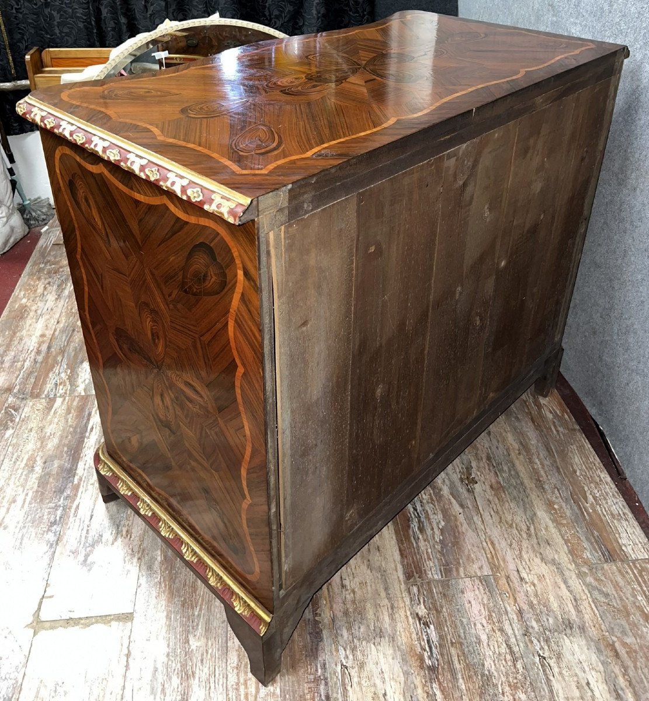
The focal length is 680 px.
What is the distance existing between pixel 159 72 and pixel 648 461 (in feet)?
4.04

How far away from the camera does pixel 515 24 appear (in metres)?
1.78

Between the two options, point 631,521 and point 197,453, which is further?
point 631,521

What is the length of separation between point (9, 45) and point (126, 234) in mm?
1882

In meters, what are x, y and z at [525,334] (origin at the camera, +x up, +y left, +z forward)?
(0.03, -0.44, 1.48)

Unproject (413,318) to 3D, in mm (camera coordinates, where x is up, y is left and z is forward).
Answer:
(50, -139, 1072)

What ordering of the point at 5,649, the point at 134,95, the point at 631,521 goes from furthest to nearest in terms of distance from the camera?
1. the point at 631,521
2. the point at 5,649
3. the point at 134,95

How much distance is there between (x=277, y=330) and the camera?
2.68 ft

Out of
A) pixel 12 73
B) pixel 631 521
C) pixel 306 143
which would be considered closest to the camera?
pixel 306 143

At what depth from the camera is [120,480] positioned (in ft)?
4.36

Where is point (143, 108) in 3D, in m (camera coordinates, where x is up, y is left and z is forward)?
(0.34, 0.25, 0.96)

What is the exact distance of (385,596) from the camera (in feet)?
4.25

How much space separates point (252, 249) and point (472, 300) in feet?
1.88

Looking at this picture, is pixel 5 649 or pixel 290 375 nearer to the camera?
pixel 290 375

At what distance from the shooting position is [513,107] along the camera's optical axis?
1046 millimetres

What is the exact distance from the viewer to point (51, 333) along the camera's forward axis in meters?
2.06

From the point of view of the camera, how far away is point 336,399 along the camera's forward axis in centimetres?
99

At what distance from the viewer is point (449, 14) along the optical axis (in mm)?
2266

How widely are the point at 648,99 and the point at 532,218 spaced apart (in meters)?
0.36

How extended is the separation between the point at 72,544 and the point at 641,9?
153cm

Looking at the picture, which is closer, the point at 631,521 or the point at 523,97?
the point at 523,97

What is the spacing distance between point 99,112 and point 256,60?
0.38 meters

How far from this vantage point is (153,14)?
2.38 metres
